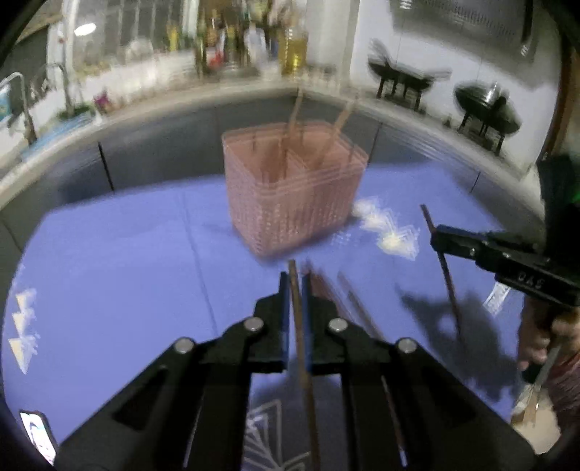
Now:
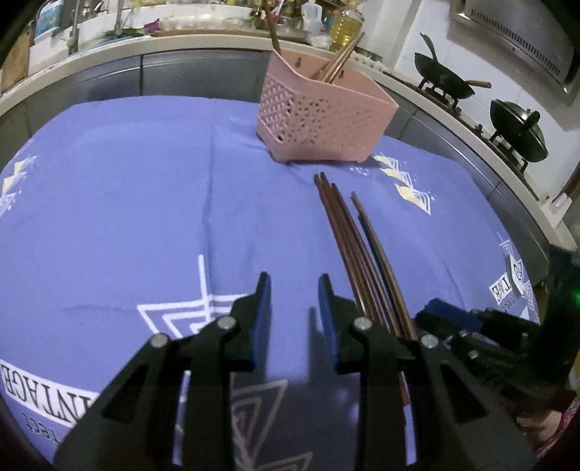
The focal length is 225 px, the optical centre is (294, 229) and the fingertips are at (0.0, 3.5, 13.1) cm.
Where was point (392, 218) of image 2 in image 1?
[380, 282]
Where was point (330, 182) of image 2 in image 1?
[316, 268]
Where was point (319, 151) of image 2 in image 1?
[298, 237]
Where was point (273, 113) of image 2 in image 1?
[243, 217]
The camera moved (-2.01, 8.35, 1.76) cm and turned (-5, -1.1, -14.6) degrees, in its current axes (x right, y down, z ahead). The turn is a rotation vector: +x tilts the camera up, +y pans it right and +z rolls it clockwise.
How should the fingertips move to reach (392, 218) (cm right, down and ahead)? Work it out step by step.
Same point in image 1: (380, 282)
Lens distortion: too large to triangulate
Estimated depth ≈ 25.1 cm
Right of the camera ≈ 11.8 cm
Down from the camera ≈ -1.4 cm
From the fingertips = (right, down, depth) - fingertips = (11.8, -1.4, 25.1) - (0.0, 3.5, 13.1) = (11.8, -4.9, 12.0) cm
Between the fingers? no
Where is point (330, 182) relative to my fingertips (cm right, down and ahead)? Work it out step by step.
Same point in image 1: (316, 268)
Lens distortion: small
Corrected for the turn = (316, 268) rotated by (5, 1.1, 14.6) degrees = (312, 253)
Parallax in y = 253 - 182 = 71 px
Pixels from centre = 253 - 229 = 24 px
Depth = (focal length * move down - pixels from centre * move ahead) / parallax = (225 * 8.35 - 24 * 1.76) / 71 = (1878.75 - 42.24) / 71 = 1836.51 / 71 = 25.9 cm
Right of the camera ≈ 4.3 cm
Down from the camera ≈ -5.6 cm
From the fingertips = (right, down, depth) - fingertips = (4.3, -5.6, 25.9) - (0.0, 3.5, 13.1) = (4.3, -9.1, 12.8) cm
Between the fingers? no
